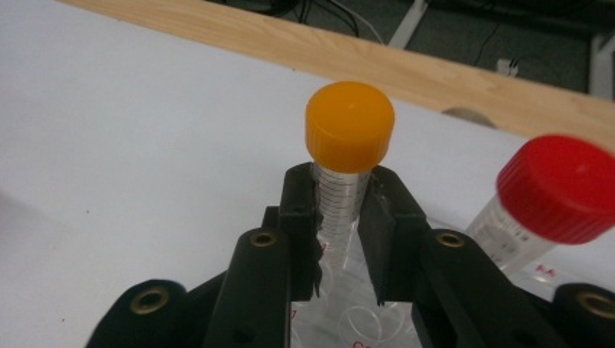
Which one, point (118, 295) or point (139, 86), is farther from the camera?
point (139, 86)

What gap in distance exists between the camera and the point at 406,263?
77 mm

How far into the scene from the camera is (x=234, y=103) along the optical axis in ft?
0.827

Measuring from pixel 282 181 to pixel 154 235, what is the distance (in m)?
0.084

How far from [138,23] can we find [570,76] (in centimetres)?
148.2

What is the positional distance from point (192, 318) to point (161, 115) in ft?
0.713

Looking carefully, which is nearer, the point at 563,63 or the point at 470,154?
the point at 470,154

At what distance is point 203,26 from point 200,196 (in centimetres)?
23.4

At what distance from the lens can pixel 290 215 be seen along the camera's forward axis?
0.247ft

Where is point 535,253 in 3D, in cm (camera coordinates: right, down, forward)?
(5.4, 1.9, 7.4)

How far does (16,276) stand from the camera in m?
0.175

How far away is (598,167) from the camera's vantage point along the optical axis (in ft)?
0.198

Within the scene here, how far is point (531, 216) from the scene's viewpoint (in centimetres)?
6.2

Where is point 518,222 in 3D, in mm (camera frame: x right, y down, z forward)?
(44, 10, 66)

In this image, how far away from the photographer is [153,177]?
0.212 m

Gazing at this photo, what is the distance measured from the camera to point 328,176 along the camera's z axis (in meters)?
0.070

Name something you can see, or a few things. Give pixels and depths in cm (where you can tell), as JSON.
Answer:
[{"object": "orange cap", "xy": [350, 126], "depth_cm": 5.9}, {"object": "clear plastic rack", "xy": [348, 319]}, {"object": "red-capped tube", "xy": [557, 189], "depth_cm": 5.9}]
